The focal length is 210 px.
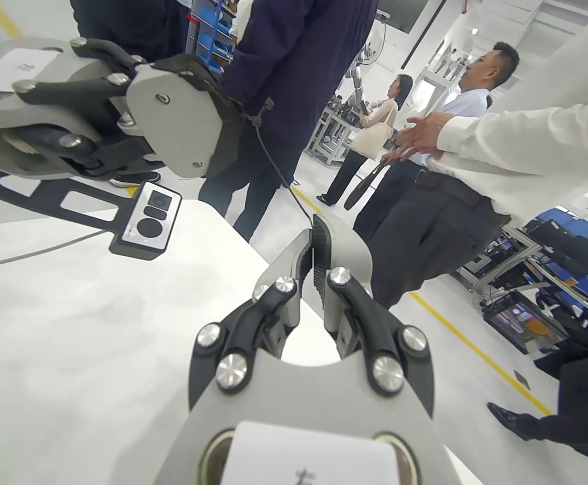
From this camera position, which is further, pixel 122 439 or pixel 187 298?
pixel 187 298

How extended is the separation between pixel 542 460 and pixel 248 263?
2361mm

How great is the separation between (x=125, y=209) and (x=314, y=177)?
3.09 meters

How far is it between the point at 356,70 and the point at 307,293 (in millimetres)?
3348

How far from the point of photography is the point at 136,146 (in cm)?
10.5

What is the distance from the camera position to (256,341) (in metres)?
0.07

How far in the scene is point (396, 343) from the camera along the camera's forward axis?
6.5 centimetres

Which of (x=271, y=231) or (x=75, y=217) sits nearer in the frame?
(x=75, y=217)

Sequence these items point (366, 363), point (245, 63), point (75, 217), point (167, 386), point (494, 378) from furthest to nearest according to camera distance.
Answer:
point (494, 378), point (245, 63), point (167, 386), point (75, 217), point (366, 363)

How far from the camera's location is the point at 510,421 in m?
1.36

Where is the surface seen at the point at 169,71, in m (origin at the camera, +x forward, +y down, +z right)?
(0.090, -0.068, -0.063)

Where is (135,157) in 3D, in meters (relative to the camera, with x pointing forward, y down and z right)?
(0.109, -0.037, -0.094)

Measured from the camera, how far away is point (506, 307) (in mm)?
2263

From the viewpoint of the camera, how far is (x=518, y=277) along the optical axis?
2.48 m

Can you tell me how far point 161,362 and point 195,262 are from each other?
178mm

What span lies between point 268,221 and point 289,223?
0.702 ft

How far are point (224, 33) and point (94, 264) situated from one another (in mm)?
5185

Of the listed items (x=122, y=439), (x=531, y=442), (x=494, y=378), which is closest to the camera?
(x=122, y=439)

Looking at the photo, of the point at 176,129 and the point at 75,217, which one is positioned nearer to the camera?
the point at 176,129

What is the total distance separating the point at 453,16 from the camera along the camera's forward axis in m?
4.01

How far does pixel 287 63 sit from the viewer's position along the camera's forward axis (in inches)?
25.02

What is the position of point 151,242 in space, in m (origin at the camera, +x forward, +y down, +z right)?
(0.179, 0.014, -0.141)

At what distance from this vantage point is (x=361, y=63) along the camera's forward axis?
10.741 feet
